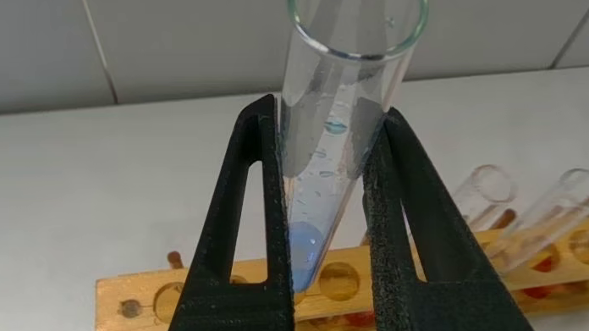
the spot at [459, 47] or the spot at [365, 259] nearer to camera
I'd say the spot at [365, 259].
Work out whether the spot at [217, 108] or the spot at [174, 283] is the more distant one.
The spot at [217, 108] is farther.
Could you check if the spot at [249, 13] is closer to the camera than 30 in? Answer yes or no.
Yes
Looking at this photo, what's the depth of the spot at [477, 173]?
That's 17 in.
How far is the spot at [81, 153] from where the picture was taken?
About 17 in.
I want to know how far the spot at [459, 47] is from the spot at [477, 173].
I get 4 in.
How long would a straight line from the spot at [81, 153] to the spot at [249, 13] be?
7 in
